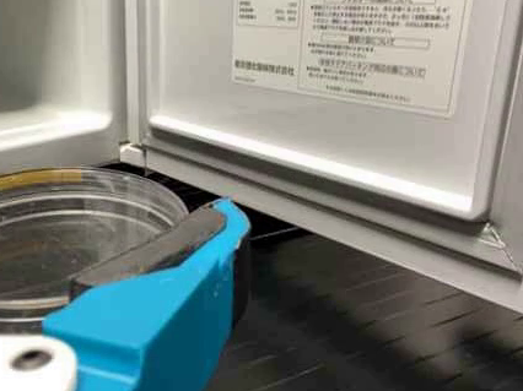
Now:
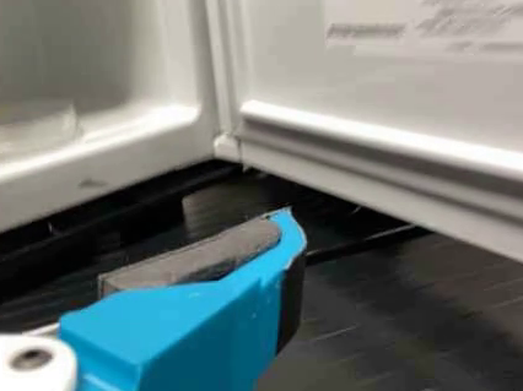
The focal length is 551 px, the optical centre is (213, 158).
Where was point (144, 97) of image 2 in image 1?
[54, 102]
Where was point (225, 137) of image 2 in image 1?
[131, 145]
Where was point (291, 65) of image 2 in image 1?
[199, 88]
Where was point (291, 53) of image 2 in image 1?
[200, 78]
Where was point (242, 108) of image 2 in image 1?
[151, 120]
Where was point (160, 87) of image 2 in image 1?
[72, 94]
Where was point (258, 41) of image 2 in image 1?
[171, 63]
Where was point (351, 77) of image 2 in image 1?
[250, 104]
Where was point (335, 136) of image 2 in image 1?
[233, 151]
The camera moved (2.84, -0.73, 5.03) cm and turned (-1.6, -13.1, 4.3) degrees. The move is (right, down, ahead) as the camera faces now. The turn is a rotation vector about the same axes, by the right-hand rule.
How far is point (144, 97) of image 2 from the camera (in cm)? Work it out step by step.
Same point in image 1: (54, 102)
Lens distortion: small
With the camera's turn undone = (54, 102) rotated by (1.6, 13.1, -4.3) degrees = (180, 96)
Parallax in x = 180 - 144 = 36 px
Pixels from centre = 180 - 213 = -33 px
Depth = (focal length * move right - pixels from centre * move ahead) / parallax = (551 * 2.84 - (-33) * 5.03) / 36 = (1564.84 - (-165.99)) / 36 = 1730.83 / 36 = 48.1 cm
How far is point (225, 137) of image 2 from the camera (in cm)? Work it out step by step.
Same point in image 1: (131, 145)
Lens distortion: small
With the camera's turn undone = (131, 145) rotated by (1.6, 13.1, -4.3) degrees = (256, 131)
Parallax in x = 256 - 225 = 31 px
Pixels from centre = 256 - 213 = 43 px
Depth = (focal length * move right - pixels from centre * move ahead) / parallax = (551 * 2.84 - 43 * 5.03) / 31 = (1564.84 - 216.29) / 31 = 1348.55 / 31 = 43.5 cm
